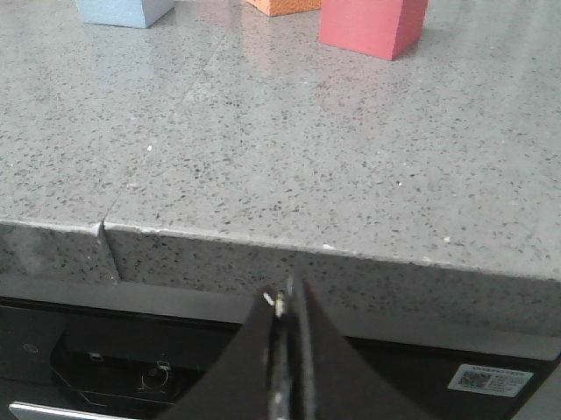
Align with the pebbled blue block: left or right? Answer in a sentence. It's left for the pebbled blue block.
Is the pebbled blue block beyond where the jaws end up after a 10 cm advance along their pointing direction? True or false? true
